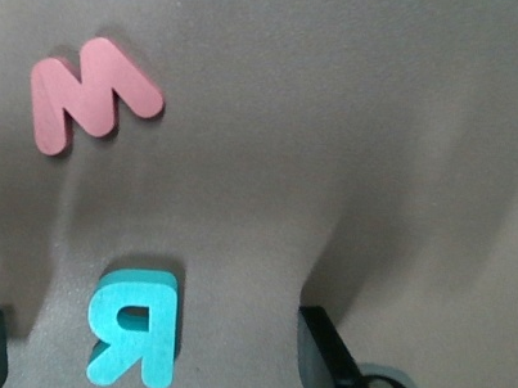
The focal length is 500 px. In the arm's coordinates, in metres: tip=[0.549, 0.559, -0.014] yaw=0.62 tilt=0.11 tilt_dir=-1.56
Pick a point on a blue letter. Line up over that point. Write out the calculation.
Blue letter: at (133, 338)
Where the gripper would land: (152, 315)
Gap right in the image ≈ -0.003 m
Gap up in the image ≈ 0.006 m (as if seen from straight overhead; perspective puts the point's pixel below the landing spot)
Image right, in the arm's axes = (cos(yaw), sin(yaw)) = (cos(0.62), sin(0.62)) = (0.814, 0.581)
Image up, in the arm's axes = (-sin(yaw), cos(yaw)) = (-0.581, 0.814)
Move = gap right · image right + gap up · image up = -0.003 · (0.814, 0.581) + 0.006 · (-0.581, 0.814) = (-0.006, 0.003) m
Target = tip + move = (0.549, 0.559) + (-0.006, 0.003) = (0.543, 0.562) m
Distance to move = √((-0.006)² + 0.003²) = 0.007 m
Lined up to begin with (within 0.02 m)? 0.007 < 0.02, so yes
